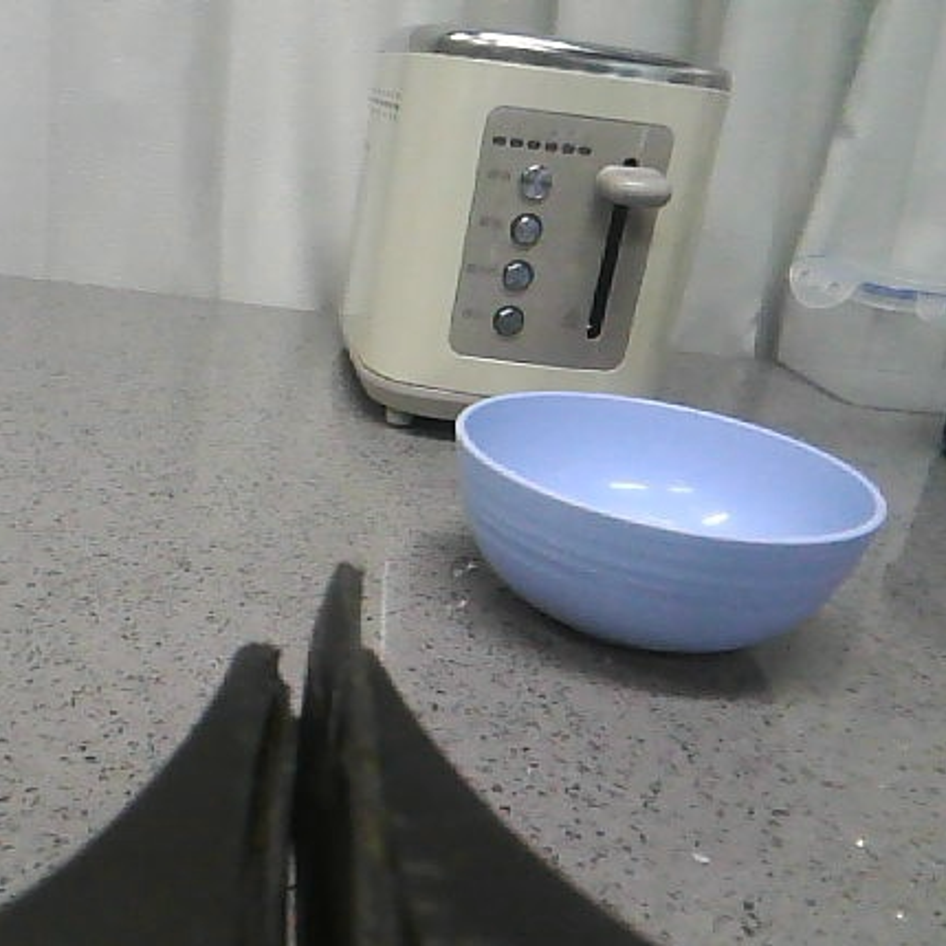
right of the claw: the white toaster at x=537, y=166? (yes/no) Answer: Yes.
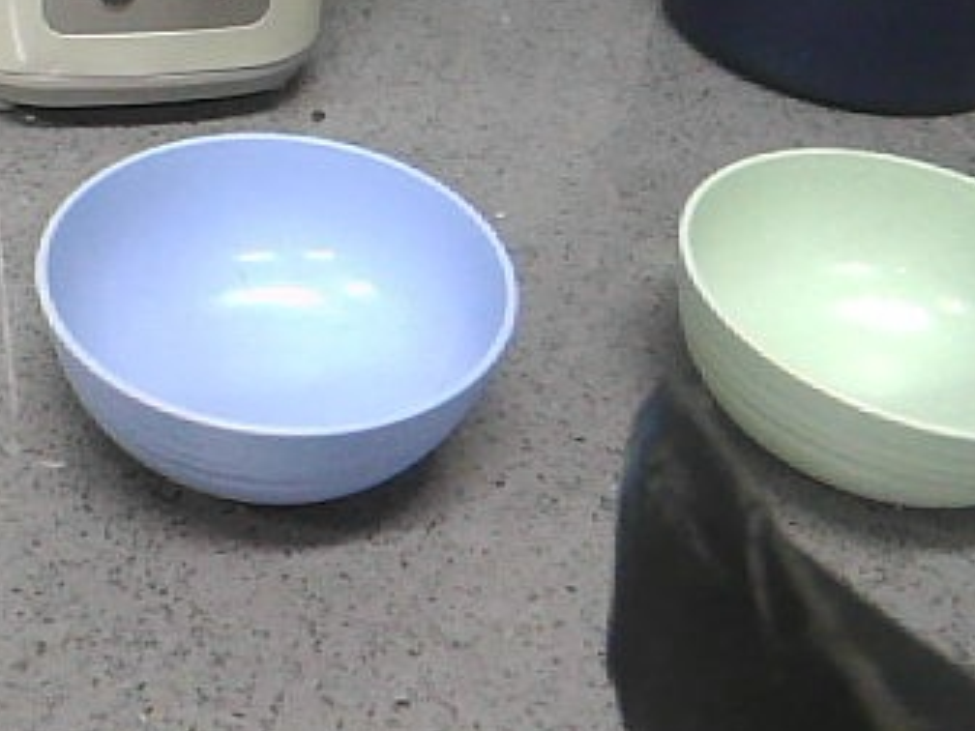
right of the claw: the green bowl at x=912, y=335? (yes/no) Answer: Yes.
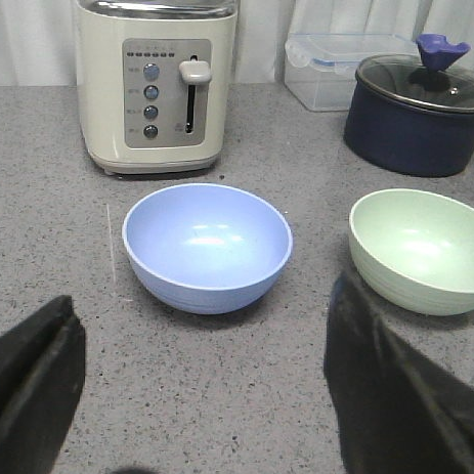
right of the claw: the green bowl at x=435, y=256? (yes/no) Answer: Yes.
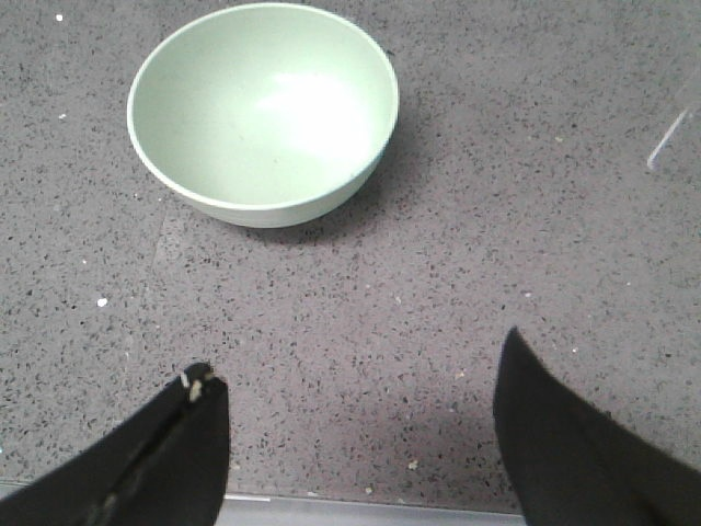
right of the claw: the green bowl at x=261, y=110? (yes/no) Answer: No.
